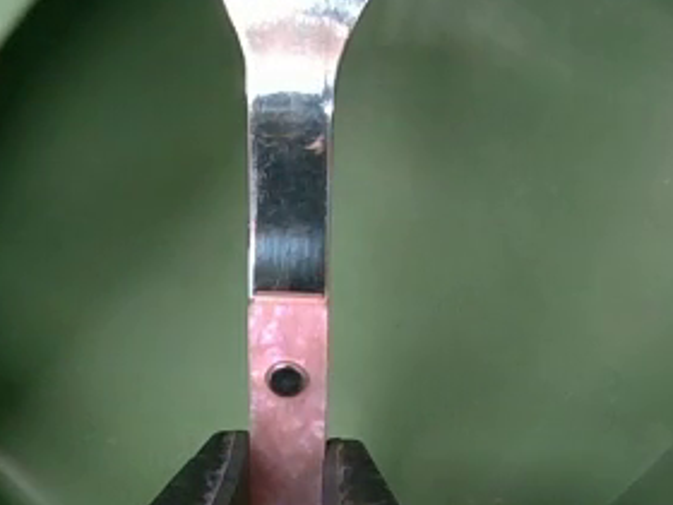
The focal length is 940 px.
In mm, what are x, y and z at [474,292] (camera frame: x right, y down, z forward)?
(27, 8, 186)

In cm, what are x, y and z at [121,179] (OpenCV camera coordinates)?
(-4.4, -1.5, 19.5)

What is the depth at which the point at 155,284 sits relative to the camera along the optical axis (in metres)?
0.196

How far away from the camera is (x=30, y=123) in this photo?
0.641 feet

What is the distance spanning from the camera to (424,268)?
18.7 cm

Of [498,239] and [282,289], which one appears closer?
[282,289]

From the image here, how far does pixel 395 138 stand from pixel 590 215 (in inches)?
1.59

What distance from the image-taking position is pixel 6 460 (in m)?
0.203

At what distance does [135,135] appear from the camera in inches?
7.63

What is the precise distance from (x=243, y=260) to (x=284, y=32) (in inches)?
2.82

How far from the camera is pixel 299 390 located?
13.3cm

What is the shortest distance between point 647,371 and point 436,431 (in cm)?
4.3

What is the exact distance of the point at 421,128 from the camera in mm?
186

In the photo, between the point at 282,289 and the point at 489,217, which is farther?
the point at 489,217

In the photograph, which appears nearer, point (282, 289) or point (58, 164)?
point (282, 289)

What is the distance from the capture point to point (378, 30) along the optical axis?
0.610 ft

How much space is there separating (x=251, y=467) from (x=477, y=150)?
82 mm

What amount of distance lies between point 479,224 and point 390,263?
19 mm

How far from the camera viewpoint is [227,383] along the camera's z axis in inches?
7.69

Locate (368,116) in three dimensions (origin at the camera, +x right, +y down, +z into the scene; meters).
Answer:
(0.006, -0.026, 0.187)
